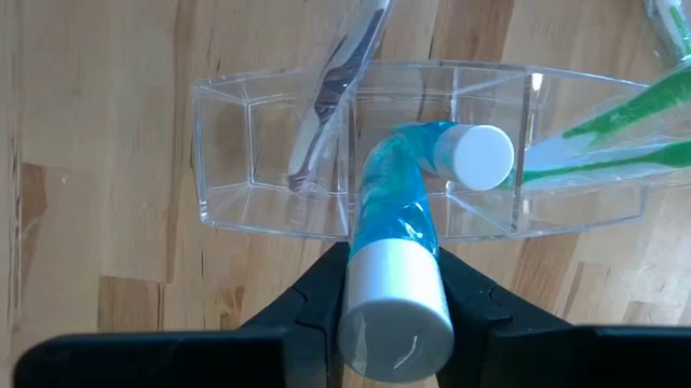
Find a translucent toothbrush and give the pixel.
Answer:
[323,97]

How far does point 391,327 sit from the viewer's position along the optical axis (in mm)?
65

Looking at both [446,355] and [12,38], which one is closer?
[446,355]

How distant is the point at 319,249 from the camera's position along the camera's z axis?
21.9 cm

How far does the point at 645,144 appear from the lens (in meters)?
0.127

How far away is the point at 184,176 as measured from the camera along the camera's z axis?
20.3 centimetres

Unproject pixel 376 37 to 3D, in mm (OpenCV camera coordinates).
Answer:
(13, -88, 195)

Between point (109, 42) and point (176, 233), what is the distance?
0.111 metres

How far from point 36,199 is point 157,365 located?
232 mm

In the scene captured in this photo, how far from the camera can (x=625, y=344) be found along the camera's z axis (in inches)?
1.37

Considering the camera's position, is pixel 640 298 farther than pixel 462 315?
Yes

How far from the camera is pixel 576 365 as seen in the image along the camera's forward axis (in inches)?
1.54

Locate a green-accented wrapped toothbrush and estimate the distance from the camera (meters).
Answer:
(601,137), 0.129 meters

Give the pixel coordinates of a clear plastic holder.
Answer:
[270, 162]

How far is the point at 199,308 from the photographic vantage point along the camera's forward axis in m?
0.221

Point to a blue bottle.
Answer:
[394,237]

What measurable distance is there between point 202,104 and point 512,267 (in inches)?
8.57

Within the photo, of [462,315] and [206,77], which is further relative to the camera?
[206,77]

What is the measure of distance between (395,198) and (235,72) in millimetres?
142

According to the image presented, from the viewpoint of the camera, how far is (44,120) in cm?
19.1

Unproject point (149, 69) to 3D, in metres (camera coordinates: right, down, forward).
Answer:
(-0.111, -0.068, 0.190)
